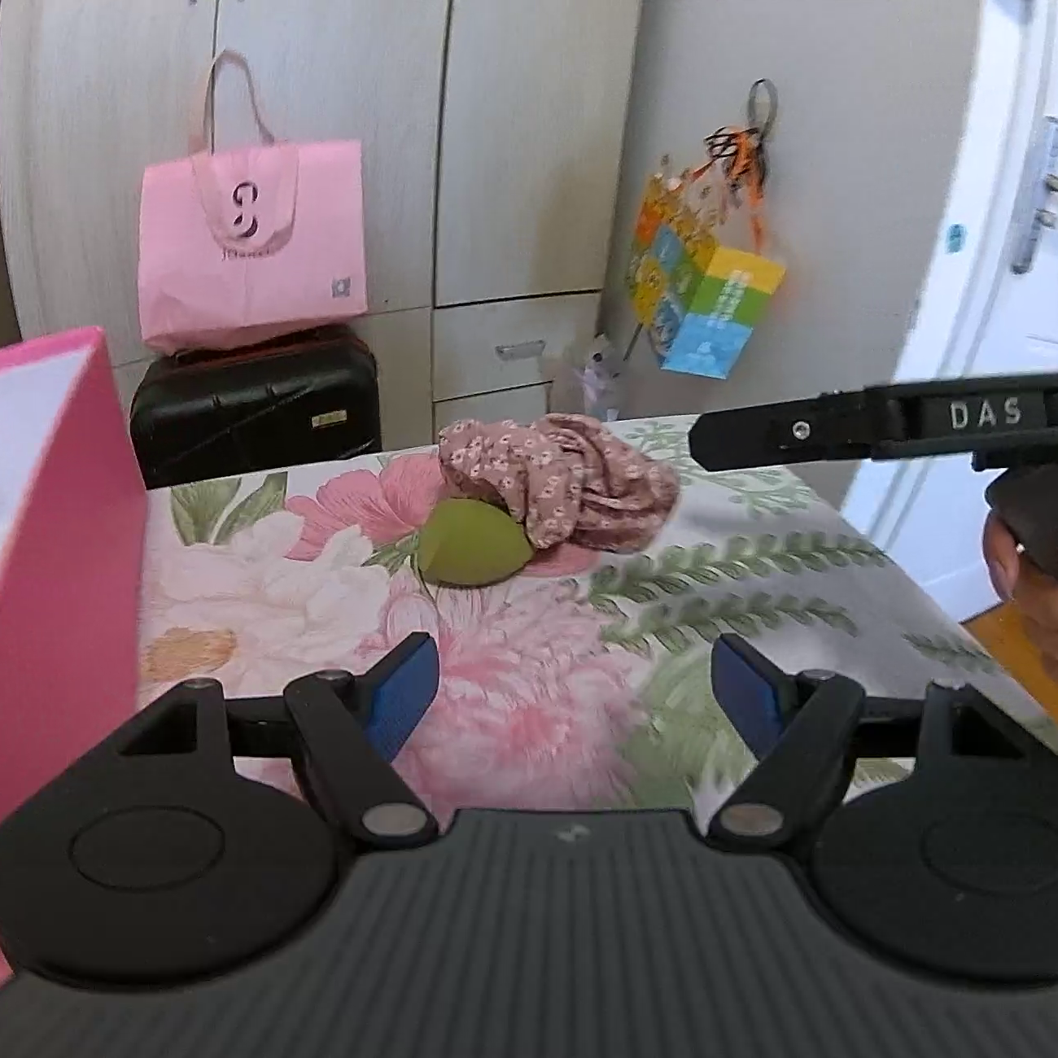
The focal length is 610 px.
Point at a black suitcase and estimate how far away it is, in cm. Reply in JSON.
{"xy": [253, 408], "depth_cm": 67.0}
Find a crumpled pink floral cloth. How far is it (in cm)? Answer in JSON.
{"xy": [566, 485], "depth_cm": 26.7}
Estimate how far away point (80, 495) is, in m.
0.178
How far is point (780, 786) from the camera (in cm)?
6.6
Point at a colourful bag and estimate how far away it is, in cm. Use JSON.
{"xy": [705, 302], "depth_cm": 71.1}
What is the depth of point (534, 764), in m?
0.211
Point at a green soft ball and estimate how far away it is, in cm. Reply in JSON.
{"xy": [473, 544], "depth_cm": 26.7}
